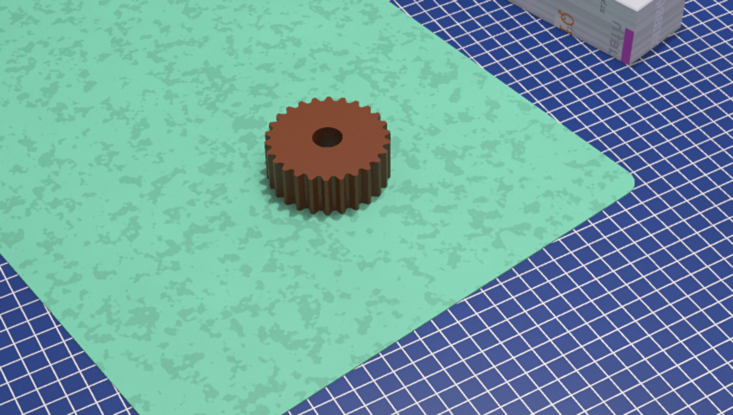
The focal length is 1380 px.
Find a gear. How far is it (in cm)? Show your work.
Pixel: (328, 156)
Edges: (265, 156), (390, 156)
Apparent size = 390 - 265 = 125 px
Physical size ≈ 5.9 cm
Distance from the camera = focal length · physical size / apparent size = 1380 · 5.9 / 125 = 65.1 cm
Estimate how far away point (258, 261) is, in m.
0.639
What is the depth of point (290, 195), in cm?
66.2
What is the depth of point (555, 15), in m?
0.760
